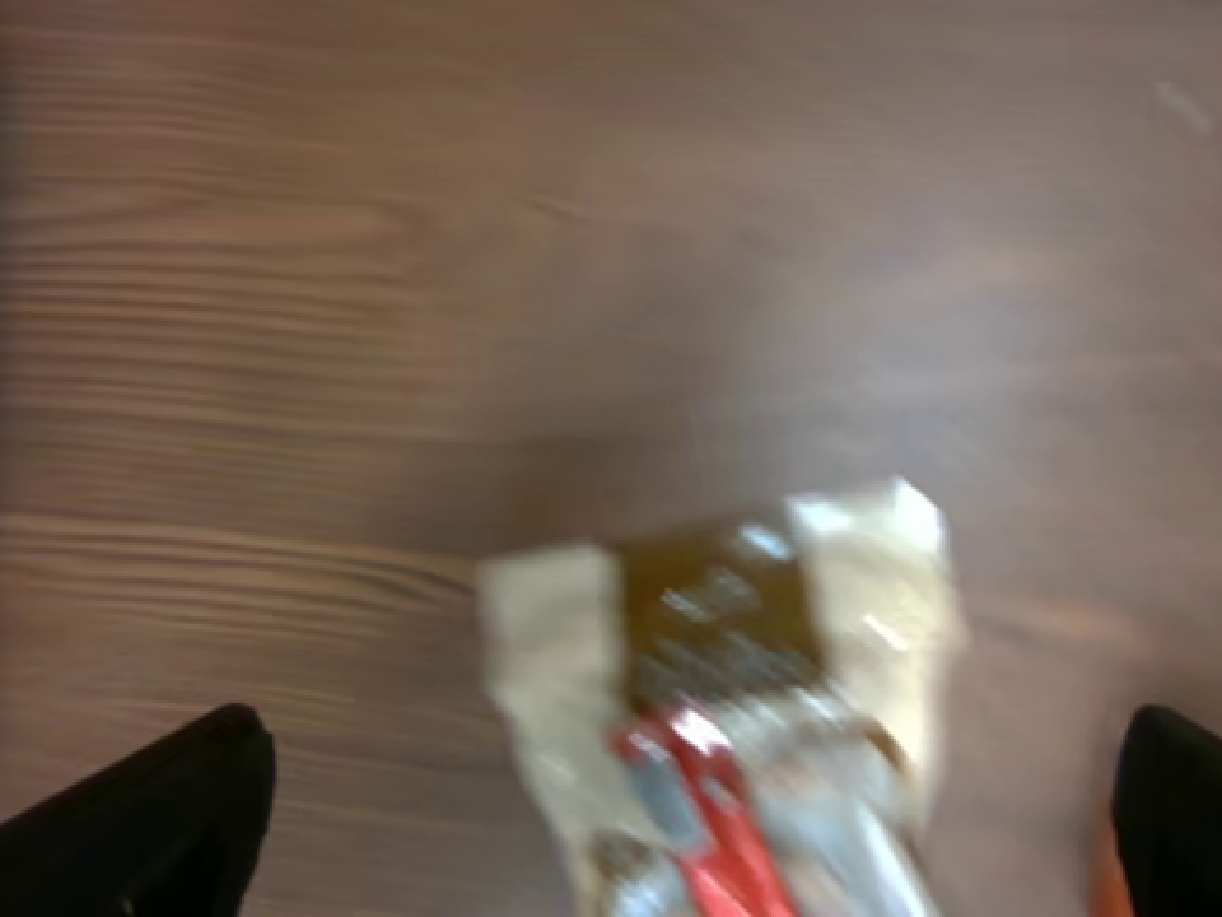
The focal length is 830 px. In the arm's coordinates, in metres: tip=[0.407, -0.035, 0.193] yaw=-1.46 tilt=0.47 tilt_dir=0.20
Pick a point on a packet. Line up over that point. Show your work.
Packet: at (721, 653)
Going straight down, the gripper lands at: (704, 563)
Offset right in the image ≈ 0.006 m
Offset up in the image ≈ -0.028 m
Image right, in the arm's axes = (cos(yaw), sin(yaw)) = (cos(-1.46), sin(-1.46)) = (0.111, -0.994)
Image up, in the arm's axes = (-sin(yaw), cos(yaw)) = (0.994, 0.111)
Move = offset right × image right + offset up × image up = 0.006 × (0.111, -0.994) + (-0.028) × (0.994, 0.111) = (-0.027, -0.009) m
New position = tip + move = (0.407, -0.035) + (-0.027, -0.009) = (0.380, -0.044) m
Distance to move = √((-0.027)² + (-0.009)²) = 0.028 m
Lined up before the move (within 0.02 m)? 0.028 ≥ 0.02, so no
